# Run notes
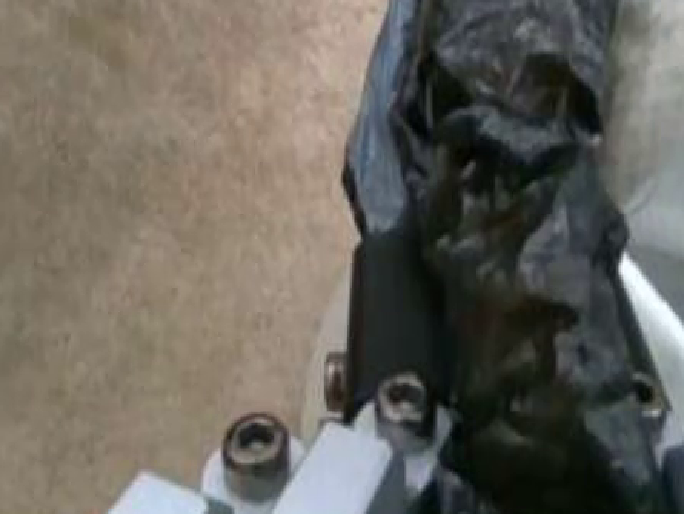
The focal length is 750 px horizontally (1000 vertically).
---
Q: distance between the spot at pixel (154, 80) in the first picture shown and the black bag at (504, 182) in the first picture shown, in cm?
44 cm

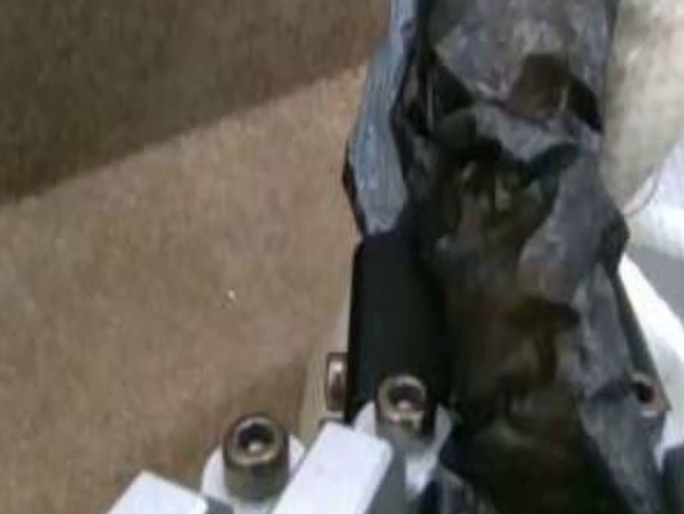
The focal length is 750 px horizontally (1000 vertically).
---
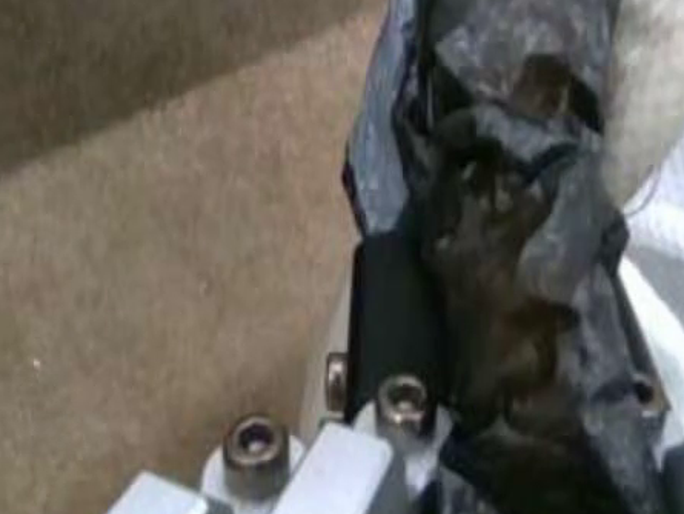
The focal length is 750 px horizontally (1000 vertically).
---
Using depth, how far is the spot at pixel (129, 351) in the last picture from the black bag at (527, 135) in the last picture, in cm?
38 cm

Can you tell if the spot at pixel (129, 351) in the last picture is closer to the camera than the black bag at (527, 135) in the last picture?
no

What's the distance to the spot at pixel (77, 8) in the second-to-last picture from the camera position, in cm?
50 cm

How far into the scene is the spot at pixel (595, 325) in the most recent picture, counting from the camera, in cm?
9 cm

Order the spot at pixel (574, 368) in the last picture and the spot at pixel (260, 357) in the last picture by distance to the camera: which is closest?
the spot at pixel (574, 368) in the last picture

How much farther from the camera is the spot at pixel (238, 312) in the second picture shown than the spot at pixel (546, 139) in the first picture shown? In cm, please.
36 cm

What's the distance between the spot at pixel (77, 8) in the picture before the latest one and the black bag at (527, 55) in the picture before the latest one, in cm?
46 cm

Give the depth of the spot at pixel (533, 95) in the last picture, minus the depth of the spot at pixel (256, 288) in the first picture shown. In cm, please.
-39 cm

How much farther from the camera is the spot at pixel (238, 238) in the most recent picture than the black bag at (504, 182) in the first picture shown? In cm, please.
39 cm

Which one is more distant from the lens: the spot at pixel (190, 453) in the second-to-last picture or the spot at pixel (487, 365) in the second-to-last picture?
the spot at pixel (190, 453) in the second-to-last picture

